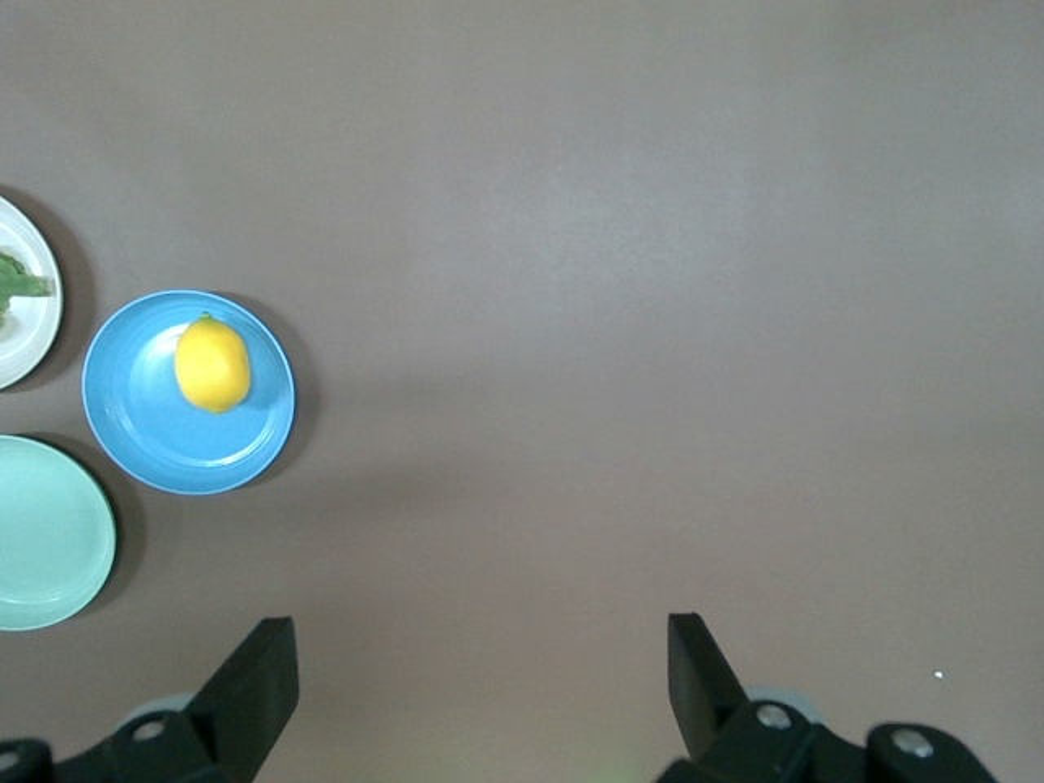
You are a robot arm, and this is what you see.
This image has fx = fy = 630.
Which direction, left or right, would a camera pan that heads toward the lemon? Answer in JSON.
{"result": "left"}
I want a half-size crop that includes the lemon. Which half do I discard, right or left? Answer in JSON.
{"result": "right"}
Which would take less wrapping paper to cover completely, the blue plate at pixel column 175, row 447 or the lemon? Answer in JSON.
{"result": "the lemon"}
